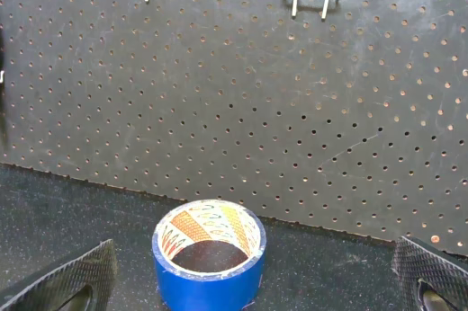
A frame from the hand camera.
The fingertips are 15 cm off the table.
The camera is 23 cm above the table.
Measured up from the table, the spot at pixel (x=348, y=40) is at 19 cm.
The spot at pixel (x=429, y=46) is 19 cm above the table.
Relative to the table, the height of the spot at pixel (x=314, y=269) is 0 cm.
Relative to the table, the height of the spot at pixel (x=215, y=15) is 20 cm.
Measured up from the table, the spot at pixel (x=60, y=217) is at 0 cm.
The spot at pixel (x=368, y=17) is 21 cm above the table.
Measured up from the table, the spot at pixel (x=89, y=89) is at 11 cm.
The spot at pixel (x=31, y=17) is 17 cm above the table.
